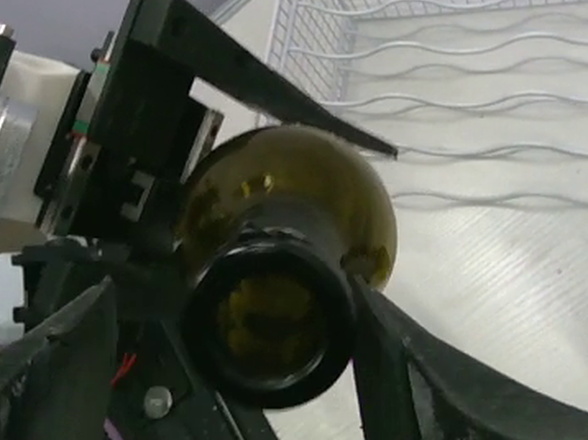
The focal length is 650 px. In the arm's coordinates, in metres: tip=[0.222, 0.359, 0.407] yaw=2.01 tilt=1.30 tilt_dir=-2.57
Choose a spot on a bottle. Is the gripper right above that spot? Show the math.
Bottle: pixel (284, 217)
Going straight down, the gripper lands at: (475, 424)
Offset right in the picture ≈ 0.010 m, ignoring height (the point only appears left of the landing spot because of the viewpoint)
Offset up in the picture ≈ 0.019 m
Picture right, in the arm's axes = (cos(yaw), sin(yaw)) = (cos(2.01), sin(2.01)) = (-0.425, 0.905)
Picture up, in the arm's axes = (-sin(yaw), cos(yaw)) = (-0.905, -0.425)
Move = offset right × picture right + offset up × picture up = 0.010 × (-0.425, 0.905) + 0.019 × (-0.905, -0.425) = (-0.021, 0.001) m
New position = tip + move = (0.222, 0.359) + (-0.021, 0.001) = (0.201, 0.360) m
Distance to move = √((-0.021)² + 0.001²) = 0.021 m
Lined up (within 0.02 m)? 0.021 ≥ 0.02, so no
